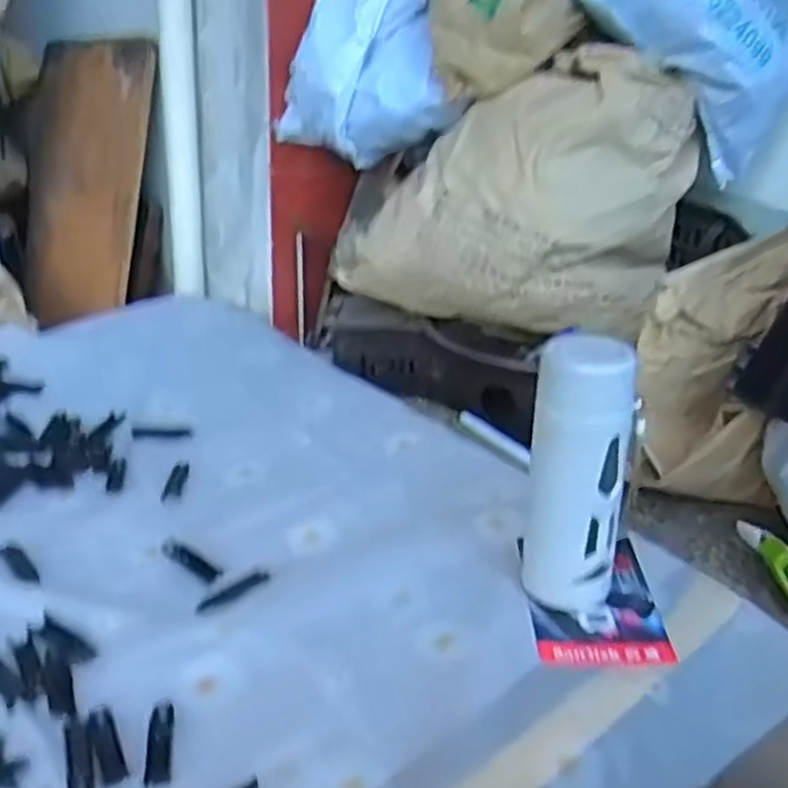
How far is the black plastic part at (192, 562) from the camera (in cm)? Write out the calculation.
Opposite edges: (165, 543), (217, 578)
Physical span ≈ 5.4 cm
Span in pixels = √((217 − 165)² + (578 − 543)²) = 63 px
Focal length ≈ 790 px
Depth = focal length × physical span / span in pixels = 790 × 5.4 / 63 = 67.7 cm
